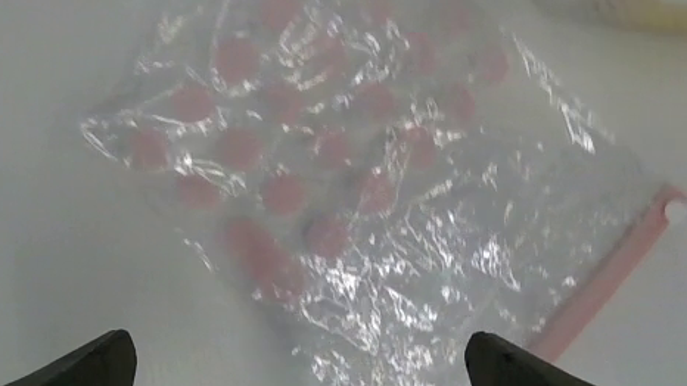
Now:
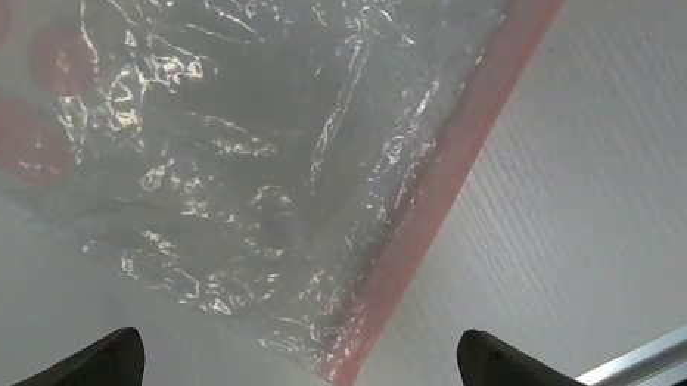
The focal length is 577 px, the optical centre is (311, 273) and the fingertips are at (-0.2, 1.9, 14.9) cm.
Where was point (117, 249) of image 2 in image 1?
[313, 358]
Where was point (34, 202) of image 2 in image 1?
[269, 311]
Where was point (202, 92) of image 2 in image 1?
[399, 281]
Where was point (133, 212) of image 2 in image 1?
[330, 338]
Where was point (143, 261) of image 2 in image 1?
[328, 370]
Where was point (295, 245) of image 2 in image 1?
out of view
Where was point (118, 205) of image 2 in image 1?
[323, 331]
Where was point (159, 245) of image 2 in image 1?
[341, 363]
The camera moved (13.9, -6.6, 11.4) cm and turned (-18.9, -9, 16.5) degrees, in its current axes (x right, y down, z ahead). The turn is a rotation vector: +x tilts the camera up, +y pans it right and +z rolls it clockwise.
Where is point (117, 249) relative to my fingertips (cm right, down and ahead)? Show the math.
In image 1: (313, 358)
Lens distortion: small
Without the rotation = (313, 358) rotated by (18.9, 9, -16.5) degrees = (401, 150)
Shift in x = 401 - 117 = 284 px
Pixels from centre = 401 - 311 = 90 px
Depth = (focal length * move right - pixels from centre * move ahead) / shift = (577 * 13.9 - 90 * 11.4) / 284 = (8020.3 - 1026) / 284 = 6994.3 / 284 = 24.6 cm
Right of the camera = (x - centre x) * depth / focal length = (117 - 311) * 24.6 / 577 = -8.3 cm
Down from the camera = (y - centre y) * depth / focal length = (249 - 273) * 24.6 / 577 = -1.0 cm
Offset = (right, down, depth) - fingertips = (-8.3, -1.0, 24.6) - (-0.2, 1.9, 14.9) = (-8.1, -2.9, 9.7) cm
Between the fingers? no
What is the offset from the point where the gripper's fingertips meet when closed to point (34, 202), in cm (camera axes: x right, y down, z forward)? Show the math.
In image 1: (269, 311)
Lens distortion: small
Without the rotation = (269, 311) rotated by (18.9, 9, -16.5) degrees = (344, 117)
Shift in x = 344 - 34 = 310 px
Pixels from centre = 344 - 311 = 33 px
Depth = (focal length * move right - pixels from centre * move ahead) / shift = (577 * 13.9 - 33 * 11.4) / 310 = (8020.3 - 376.2) / 310 = 7644.1 / 310 = 24.7 cm
Right of the camera = (x - centre x) * depth / focal length = (34 - 311) * 24.7 / 577 = -11.9 cm
Down from the camera = (y - centre y) * depth / focal length = (202 - 273) * 24.7 / 577 = -3.0 cm
Offset = (right, down, depth) - fingertips = (-11.9, -3.0, 24.7) - (-0.2, 1.9, 14.9) = (-11.7, -4.9, 9.8) cm
Between the fingers? no
